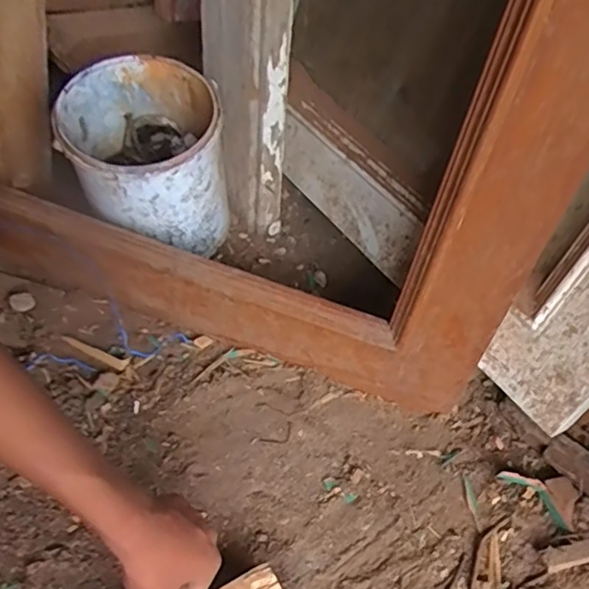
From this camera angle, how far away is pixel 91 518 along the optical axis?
39.3cm

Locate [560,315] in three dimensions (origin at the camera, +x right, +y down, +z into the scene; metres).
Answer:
(0.263, 0.022, 0.583)

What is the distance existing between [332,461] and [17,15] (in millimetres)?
611

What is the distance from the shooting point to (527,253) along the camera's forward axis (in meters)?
0.535

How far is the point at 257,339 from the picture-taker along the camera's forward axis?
0.722 metres

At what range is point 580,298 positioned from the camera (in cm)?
56.5

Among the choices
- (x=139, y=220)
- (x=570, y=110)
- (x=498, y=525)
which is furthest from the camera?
(x=139, y=220)

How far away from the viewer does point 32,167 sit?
0.865 metres

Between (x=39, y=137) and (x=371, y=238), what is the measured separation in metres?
0.459

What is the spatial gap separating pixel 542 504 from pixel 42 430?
0.517 meters

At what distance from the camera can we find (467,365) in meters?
0.635

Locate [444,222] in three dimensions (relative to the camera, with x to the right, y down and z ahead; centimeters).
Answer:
(13.4, -6.3, 54.2)

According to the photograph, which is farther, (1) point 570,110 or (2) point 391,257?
(2) point 391,257

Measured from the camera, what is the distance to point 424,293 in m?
0.597

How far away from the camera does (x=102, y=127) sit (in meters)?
0.792

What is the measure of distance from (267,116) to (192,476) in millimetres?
425

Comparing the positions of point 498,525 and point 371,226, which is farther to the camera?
point 371,226

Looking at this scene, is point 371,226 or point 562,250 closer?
point 562,250

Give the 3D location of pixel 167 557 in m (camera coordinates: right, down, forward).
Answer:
(-0.091, 0.189, 0.416)

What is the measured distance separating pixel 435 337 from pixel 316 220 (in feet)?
1.099

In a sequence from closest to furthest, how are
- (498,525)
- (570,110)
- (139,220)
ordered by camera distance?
(570,110), (498,525), (139,220)

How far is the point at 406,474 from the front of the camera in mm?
652

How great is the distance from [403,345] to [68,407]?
36.9 cm
